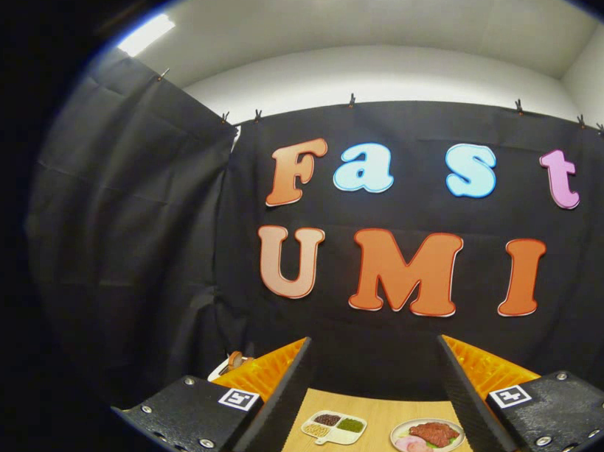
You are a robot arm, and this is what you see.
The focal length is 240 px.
Measured from the camera, the spot at x=321, y=129 is 96.6 cm away.
The depth at the spot at x=297, y=272 is 91.3 cm.
From the lens, the spot at x=336, y=404 is about 61.0 cm away.
Of the spot at x=235, y=278 and the spot at x=514, y=157, the shallower in depth is the spot at x=514, y=157.
In this image, the depth of the spot at x=318, y=105 is roughly 112.6 cm.
The spot at x=473, y=221 appears at a camera distance of 63.7 cm.
The vector from the spot at x=235, y=278 to the spot at x=297, y=272 has a length of 34.6 cm.
